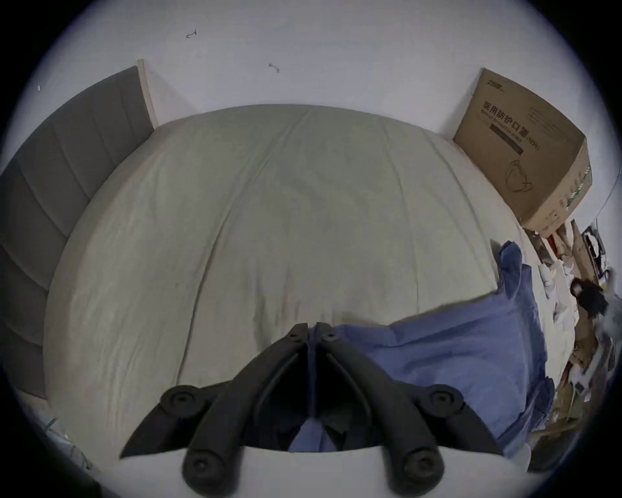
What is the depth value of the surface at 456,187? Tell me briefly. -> Close to 37.9 cm.
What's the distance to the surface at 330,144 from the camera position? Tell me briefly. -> Roughly 39.8 cm from the viewpoint.
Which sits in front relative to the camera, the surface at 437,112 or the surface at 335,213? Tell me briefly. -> Going with the surface at 335,213.
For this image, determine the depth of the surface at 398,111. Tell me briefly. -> Maybe 62.4 cm.
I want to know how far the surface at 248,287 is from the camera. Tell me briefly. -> It's 20.1 cm away.
